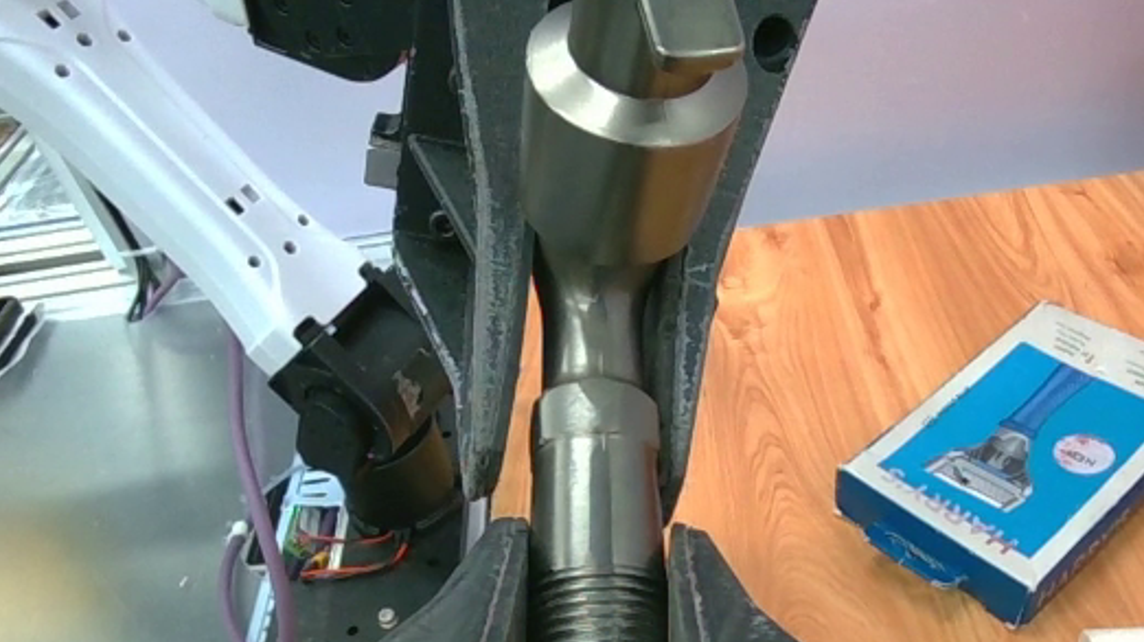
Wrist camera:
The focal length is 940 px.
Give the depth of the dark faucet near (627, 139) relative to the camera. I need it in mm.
114 mm.
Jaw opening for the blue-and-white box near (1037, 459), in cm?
11.8 cm.
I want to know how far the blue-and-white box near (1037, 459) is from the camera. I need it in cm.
48.2 cm.
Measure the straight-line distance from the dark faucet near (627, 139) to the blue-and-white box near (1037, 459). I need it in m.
0.432 m.
